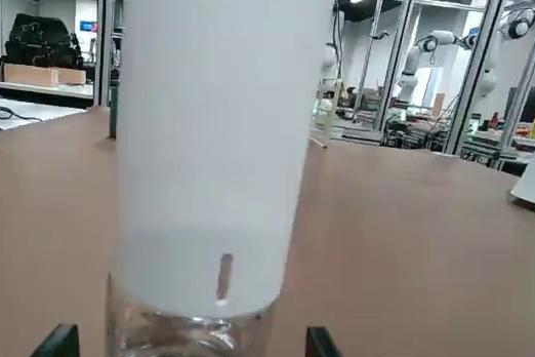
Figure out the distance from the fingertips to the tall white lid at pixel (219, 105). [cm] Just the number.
9.4

